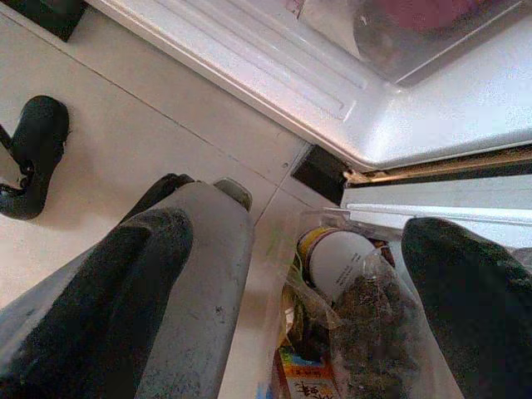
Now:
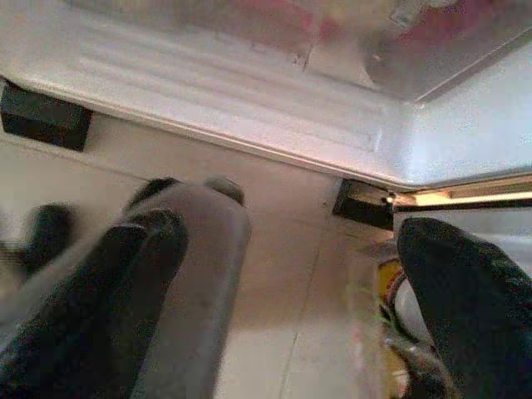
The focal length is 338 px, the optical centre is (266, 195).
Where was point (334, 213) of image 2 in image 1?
[292, 175]
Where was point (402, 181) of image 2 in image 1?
[362, 158]
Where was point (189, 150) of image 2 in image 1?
[171, 73]
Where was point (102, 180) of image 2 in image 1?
[79, 76]
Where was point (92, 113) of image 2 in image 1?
[87, 6]
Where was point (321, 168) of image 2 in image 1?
[291, 126]
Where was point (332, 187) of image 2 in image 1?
[297, 149]
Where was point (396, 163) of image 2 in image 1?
[360, 139]
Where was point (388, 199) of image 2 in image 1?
[345, 174]
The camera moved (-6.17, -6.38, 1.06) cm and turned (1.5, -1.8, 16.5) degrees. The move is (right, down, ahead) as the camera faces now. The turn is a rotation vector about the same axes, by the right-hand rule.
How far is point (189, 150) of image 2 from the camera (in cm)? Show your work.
Match in image 1: (171, 73)
Lens distortion: small
Corrected for the turn = (171, 73) rotated by (-1.5, 1.8, -16.5) degrees = (154, 114)
Parallax in y = 114 − 150 = -36 px
Pixels from centre = 114 − 195 = -81 px
Depth = (focal length × move down − pixels from centre × move ahead) ÷ parallax = (338 × (-6.38) − (-81) × 1.06) ÷ (-36) = (-2156.44 − (-85.86)) ÷ (-36) = -2070.58 ÷ (-36) = 57.5 cm
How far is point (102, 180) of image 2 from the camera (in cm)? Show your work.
Match in image 1: (79, 76)
Lens distortion: small
Corrected for the turn = (79, 76) rotated by (-1.5, 1.8, -16.5) degrees = (70, 143)
Parallax in y = 143 − 180 = -37 px
Pixels from centre = 143 − 195 = -52 px
Depth = (focal length × move down − pixels from centre × move ahead) ÷ parallax = (338 × (-6.38) − (-52) × 1.06) ÷ (-37) = (-2156.44 − (-55.12)) ÷ (-37) = -2101.32 ÷ (-37) = 56.8 cm
